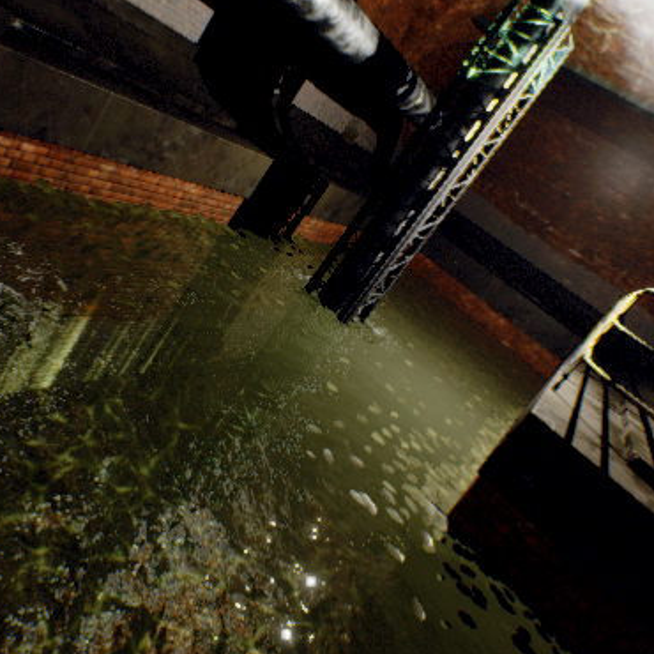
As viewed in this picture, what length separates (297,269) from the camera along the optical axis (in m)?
11.3

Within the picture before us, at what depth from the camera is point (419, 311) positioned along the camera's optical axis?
15.5 meters

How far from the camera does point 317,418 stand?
13904 millimetres

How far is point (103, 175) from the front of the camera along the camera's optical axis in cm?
591

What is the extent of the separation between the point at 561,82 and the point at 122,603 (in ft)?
47.3

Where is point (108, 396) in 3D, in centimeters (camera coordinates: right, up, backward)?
(-346, -106, -887)

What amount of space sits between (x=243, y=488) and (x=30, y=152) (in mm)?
6949

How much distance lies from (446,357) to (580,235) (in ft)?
16.6

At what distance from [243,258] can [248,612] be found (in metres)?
5.12

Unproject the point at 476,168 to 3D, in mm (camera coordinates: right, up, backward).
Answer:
(1981, 2153, -7542)

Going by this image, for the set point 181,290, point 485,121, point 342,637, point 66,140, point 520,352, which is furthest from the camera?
point 520,352

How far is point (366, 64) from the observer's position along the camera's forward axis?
24.4ft

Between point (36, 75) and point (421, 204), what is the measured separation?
4.63 meters

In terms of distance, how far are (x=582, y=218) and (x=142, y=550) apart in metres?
13.7

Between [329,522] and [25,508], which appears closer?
[25,508]

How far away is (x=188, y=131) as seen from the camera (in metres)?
6.30

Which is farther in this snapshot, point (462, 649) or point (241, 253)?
point (241, 253)

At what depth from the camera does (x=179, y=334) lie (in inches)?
377

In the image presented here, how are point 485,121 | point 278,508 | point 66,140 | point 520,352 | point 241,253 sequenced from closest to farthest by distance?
1. point 66,140
2. point 485,121
3. point 241,253
4. point 278,508
5. point 520,352

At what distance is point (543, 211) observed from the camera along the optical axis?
16.1m

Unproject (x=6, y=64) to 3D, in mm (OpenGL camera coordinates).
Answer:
(-2634, 2156, -4242)

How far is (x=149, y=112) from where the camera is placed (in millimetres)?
5677

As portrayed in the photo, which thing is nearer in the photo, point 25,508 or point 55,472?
point 25,508
